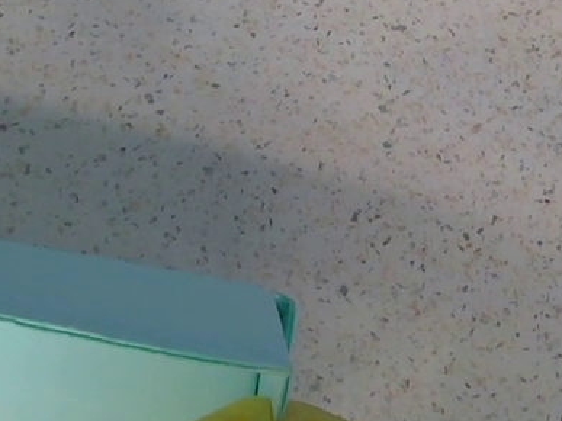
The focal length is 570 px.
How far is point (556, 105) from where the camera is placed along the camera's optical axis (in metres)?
0.269

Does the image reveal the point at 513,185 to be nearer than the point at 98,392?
No

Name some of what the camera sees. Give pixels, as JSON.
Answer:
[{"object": "paper box", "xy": [18, 302]}]

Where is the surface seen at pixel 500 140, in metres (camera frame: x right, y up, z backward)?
(0.098, 0.032, -0.258)

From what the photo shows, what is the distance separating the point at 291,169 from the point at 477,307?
0.308 ft

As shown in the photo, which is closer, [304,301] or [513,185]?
[304,301]

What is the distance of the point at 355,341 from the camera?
0.715ft

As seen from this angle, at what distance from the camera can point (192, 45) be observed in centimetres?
24.8

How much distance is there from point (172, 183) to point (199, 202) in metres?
0.013

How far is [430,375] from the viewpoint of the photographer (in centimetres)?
21.8

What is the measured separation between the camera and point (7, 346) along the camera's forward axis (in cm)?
9.9

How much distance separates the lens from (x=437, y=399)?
21.6 cm

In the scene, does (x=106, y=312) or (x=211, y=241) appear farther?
(x=211, y=241)

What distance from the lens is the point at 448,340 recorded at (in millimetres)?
224

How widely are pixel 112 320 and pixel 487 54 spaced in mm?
232

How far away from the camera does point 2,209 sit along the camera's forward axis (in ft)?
0.695

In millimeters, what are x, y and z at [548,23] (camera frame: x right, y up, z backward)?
(132, 92, -284)

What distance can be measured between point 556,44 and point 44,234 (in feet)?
0.824
